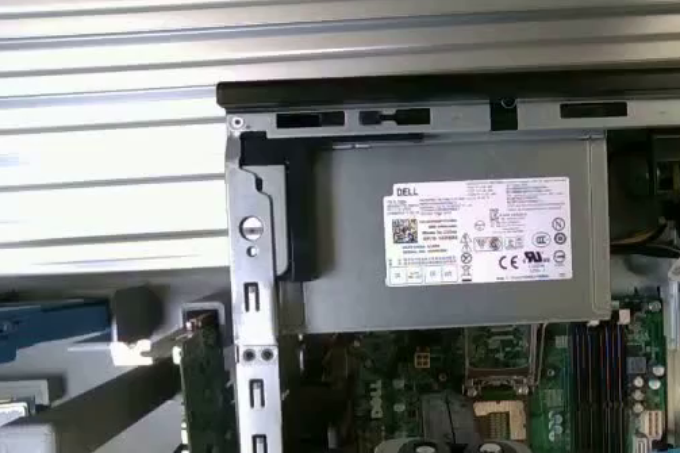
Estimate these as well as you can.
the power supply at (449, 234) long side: 12.1 cm.
